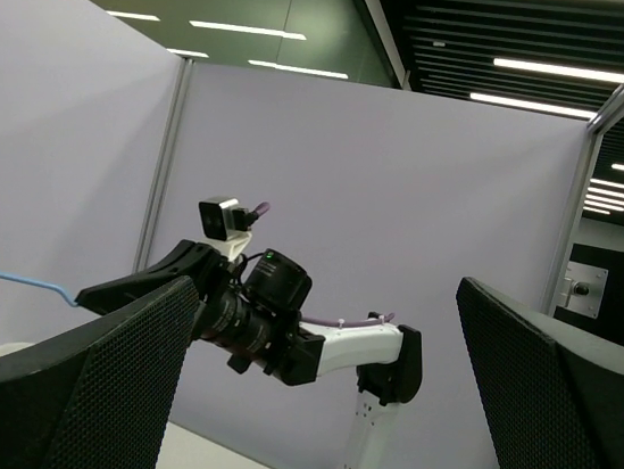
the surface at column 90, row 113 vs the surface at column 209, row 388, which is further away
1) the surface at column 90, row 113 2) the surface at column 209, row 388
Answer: 2)
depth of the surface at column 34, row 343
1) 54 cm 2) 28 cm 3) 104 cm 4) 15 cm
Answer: 3)
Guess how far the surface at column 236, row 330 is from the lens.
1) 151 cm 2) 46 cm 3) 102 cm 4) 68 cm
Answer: 2)
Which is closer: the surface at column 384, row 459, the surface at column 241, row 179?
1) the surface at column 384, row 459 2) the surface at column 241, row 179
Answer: 1)
